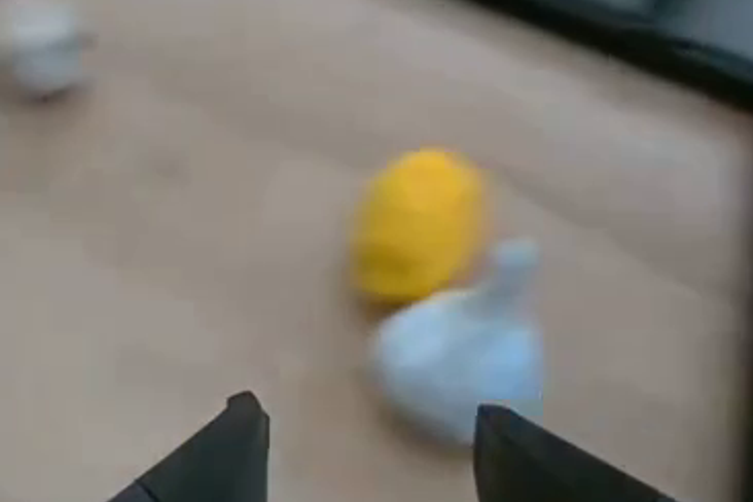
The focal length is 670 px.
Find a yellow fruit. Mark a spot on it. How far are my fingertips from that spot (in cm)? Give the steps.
Where the fingertips would meet: pixel (381, 424), depth ≈ 10.9 cm
Yellow fruit: pixel (420, 233), depth ≈ 24.4 cm
Forward = object depth − fingertip depth = 24.4 − 10.9 = 13.5 cm
Right of the fingertips ≈ 2.7 cm
Down from the fingertips ≈ -4.7 cm
Distance = √(forward² + right² + down²) = √(13.5² + 2.7² + (-4.7)²) = 14.5 cm
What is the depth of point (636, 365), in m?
0.273
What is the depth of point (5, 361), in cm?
24.0
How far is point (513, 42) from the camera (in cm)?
37.2
